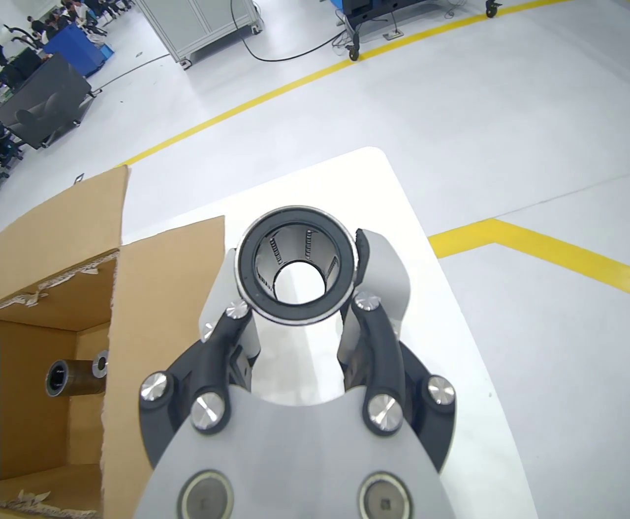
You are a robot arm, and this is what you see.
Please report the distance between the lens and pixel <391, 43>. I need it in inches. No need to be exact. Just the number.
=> 59
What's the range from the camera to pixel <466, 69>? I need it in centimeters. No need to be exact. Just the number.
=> 125
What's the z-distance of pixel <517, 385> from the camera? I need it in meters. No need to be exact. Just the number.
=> 0.65
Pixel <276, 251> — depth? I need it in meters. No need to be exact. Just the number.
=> 0.11
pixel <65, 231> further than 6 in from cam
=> Yes
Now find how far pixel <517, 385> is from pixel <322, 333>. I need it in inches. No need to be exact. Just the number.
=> 30
